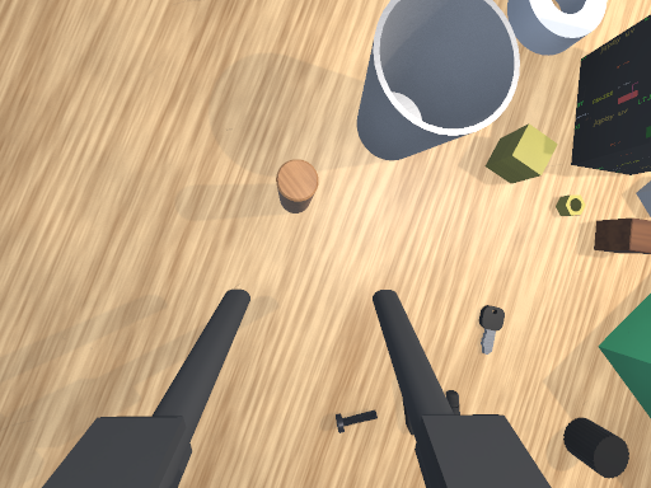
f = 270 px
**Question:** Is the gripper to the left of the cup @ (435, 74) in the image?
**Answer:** yes

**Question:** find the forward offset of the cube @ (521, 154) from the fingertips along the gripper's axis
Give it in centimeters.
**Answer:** around 7.4 cm

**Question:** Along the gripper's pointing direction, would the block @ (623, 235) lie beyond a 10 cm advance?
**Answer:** no

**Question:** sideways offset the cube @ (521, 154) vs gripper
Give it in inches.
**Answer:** 5.7 in to the right

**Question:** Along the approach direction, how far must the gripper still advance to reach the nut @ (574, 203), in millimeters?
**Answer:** around 92 mm

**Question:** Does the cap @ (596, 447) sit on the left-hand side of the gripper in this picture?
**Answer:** no

